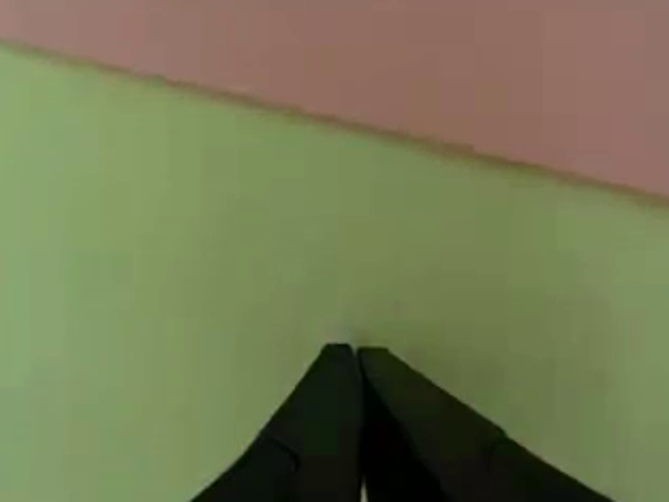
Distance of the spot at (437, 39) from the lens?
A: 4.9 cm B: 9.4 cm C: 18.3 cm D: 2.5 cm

B

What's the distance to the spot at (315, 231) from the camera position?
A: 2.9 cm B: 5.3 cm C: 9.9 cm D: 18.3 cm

C

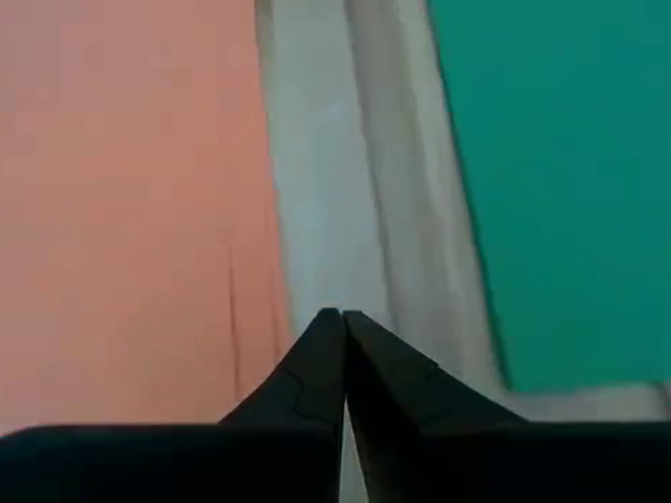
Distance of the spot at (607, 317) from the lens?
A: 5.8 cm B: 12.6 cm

B

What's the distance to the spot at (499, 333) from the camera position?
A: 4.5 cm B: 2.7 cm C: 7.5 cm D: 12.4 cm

D

